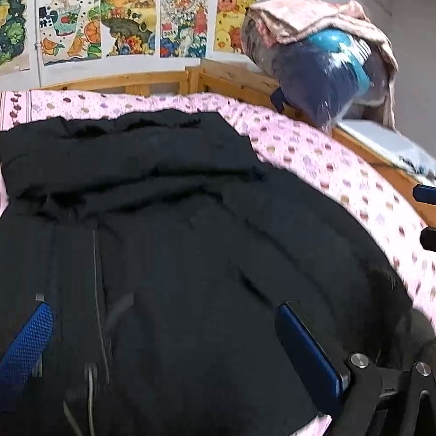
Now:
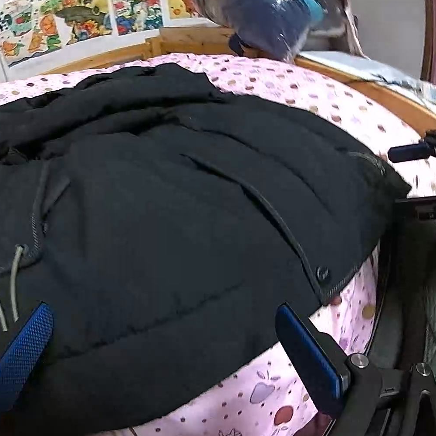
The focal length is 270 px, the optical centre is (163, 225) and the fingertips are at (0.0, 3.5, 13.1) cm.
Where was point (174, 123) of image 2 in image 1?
[216, 199]
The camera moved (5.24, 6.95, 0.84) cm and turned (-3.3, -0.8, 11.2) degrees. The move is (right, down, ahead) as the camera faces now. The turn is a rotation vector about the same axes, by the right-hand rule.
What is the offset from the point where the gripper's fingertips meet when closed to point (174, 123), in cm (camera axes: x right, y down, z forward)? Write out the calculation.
Same point in image 1: (216, 199)
Lens distortion: too large to triangulate
Estimated depth ≈ 31.8 cm
Right of the camera ≈ 1.3 cm
Down from the camera ≈ -12.7 cm
Offset = (right, down, depth) - fingertips = (1.3, -12.7, 31.8) - (0.0, 3.5, 13.1) = (1.3, -16.2, 18.7) cm
Between the fingers? no
